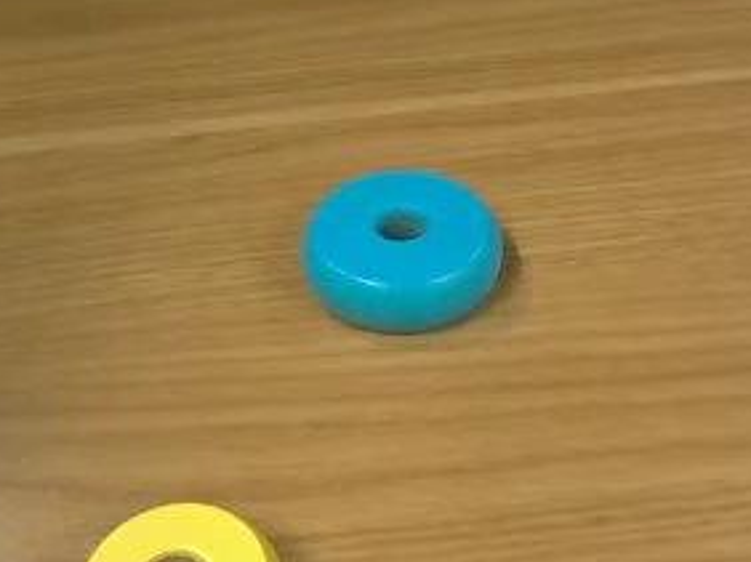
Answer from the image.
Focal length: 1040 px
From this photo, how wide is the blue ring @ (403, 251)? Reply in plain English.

I'd put it at 0.060 metres.

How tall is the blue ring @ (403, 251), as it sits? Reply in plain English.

It stands 0.022 metres high.

